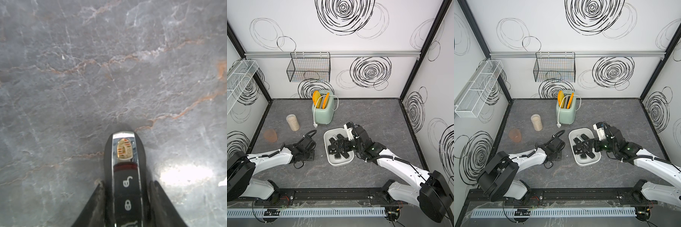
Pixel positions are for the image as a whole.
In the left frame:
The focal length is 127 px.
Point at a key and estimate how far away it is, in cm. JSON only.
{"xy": [125, 157], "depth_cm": 8.3}
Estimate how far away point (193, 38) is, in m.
0.095
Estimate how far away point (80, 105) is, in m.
0.094
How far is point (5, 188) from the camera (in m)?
0.095
